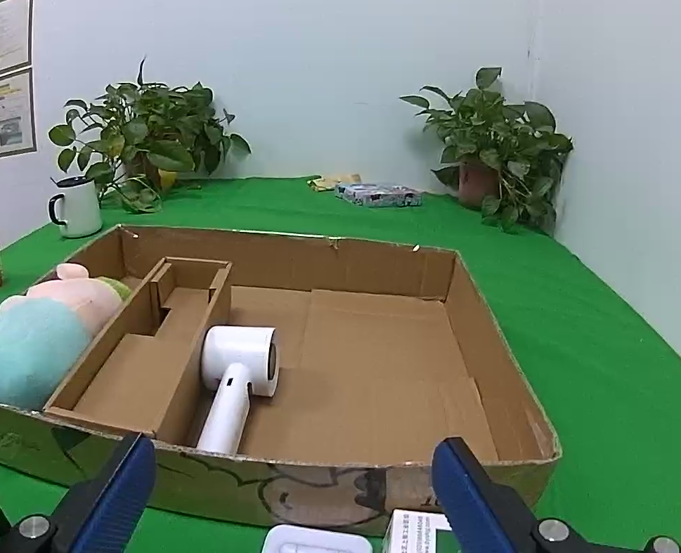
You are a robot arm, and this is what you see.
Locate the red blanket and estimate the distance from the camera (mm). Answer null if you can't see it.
null
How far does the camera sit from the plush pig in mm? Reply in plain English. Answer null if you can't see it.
Relative to the camera, the plush pig sits at a depth of 237 mm.
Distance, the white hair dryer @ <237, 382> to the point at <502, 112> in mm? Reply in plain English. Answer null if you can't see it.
The segment joining the white hair dryer @ <237, 382> and the point at <502, 112> has a length of 968 mm.
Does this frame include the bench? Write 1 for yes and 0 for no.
0
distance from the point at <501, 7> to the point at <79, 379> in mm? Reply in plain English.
The distance from the point at <501, 7> to the point at <79, 379> is 1354 mm.
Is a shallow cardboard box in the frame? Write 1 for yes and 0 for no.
1
